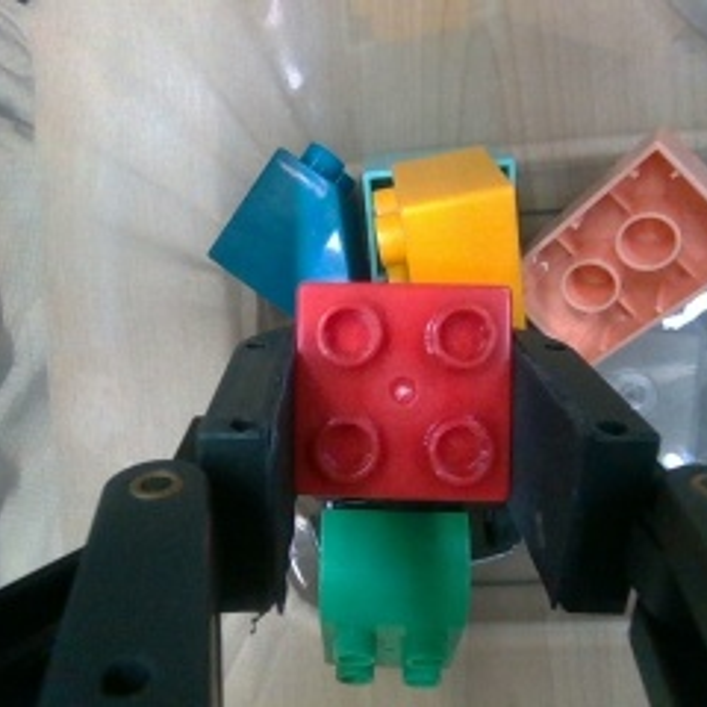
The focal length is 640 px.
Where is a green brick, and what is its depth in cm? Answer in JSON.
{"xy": [393, 599], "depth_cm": 13.2}
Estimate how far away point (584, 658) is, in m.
0.17
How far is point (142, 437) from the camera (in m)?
0.18
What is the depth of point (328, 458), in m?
0.10
